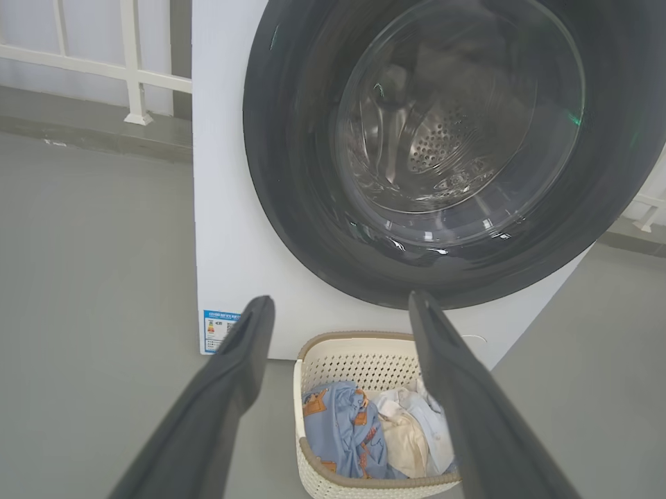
distance from camera to the surface at x=608, y=314, in mm? -> About 1002 mm
The surface at x=511, y=42 is how far from the camera, in mm? -> About 349 mm
Along the viewing direction, how far away is the surface at x=100, y=79, in mm? -> About 1048 mm
Which is nearer to the camera, would you say: the surface at x=487, y=298 or the surface at x=588, y=398? -> The surface at x=487, y=298
the surface at x=306, y=449 or the surface at x=408, y=388 nearer to camera -> The surface at x=306, y=449
Between the surface at x=408, y=388 and the surface at x=306, y=449, how far is it, in mm? -> About 261 mm
What is the distance between the surface at x=511, y=42 and the surface at x=487, y=298, measured point to point, in mm? -> About 335 mm
